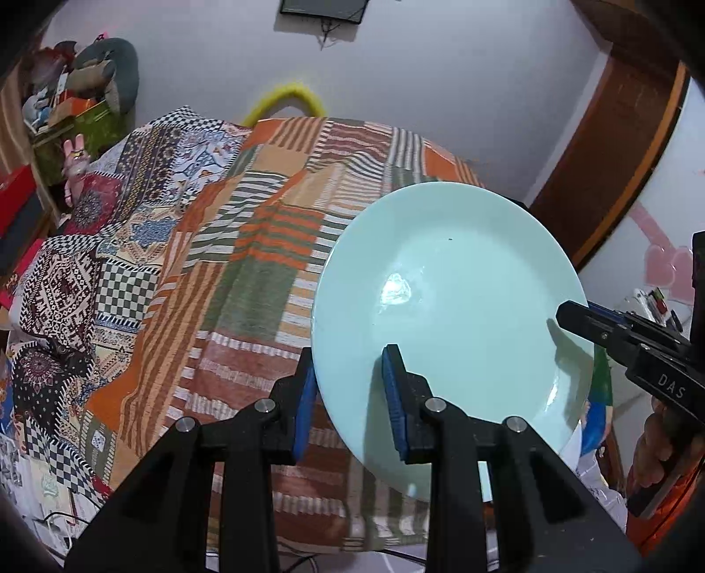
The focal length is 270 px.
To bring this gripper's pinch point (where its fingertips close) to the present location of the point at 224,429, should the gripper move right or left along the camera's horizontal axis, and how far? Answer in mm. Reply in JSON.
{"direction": "left", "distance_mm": 38}

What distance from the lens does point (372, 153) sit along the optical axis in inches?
23.73

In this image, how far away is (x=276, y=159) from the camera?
1.836ft

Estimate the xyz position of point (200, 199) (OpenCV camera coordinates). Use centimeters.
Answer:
(-31.9, -17.8, 48.0)

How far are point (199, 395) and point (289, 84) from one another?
1.463 meters

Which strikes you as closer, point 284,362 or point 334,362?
point 334,362

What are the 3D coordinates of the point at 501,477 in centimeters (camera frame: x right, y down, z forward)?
(4.2, 5.4, 5.3)

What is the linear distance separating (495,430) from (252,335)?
24.1 centimetres

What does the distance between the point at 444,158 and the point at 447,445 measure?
850 millimetres

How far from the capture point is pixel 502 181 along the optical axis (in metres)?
1.904

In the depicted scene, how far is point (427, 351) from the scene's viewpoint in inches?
5.12

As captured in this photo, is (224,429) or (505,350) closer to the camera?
(224,429)

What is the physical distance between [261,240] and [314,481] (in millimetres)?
282

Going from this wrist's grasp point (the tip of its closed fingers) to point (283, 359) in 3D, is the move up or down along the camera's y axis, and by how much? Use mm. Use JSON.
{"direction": "down", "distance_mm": 37}

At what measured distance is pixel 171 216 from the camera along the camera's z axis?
0.512m

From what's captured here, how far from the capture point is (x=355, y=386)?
0.109m

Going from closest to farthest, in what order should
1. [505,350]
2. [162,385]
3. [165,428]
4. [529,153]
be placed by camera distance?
1. [505,350]
2. [165,428]
3. [162,385]
4. [529,153]

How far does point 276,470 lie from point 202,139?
0.810 meters

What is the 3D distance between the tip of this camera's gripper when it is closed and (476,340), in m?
0.069

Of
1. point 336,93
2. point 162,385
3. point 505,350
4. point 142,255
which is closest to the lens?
point 505,350

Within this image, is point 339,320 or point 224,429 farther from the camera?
point 339,320

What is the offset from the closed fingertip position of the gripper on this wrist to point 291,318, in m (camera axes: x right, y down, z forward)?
(-0.065, 0.000, 0.149)

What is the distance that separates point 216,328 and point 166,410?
108 millimetres

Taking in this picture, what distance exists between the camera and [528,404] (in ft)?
0.404

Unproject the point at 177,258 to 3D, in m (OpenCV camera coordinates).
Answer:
(-0.319, -0.049, 0.416)

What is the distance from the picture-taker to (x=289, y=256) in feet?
1.081

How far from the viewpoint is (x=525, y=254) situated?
0.515 ft
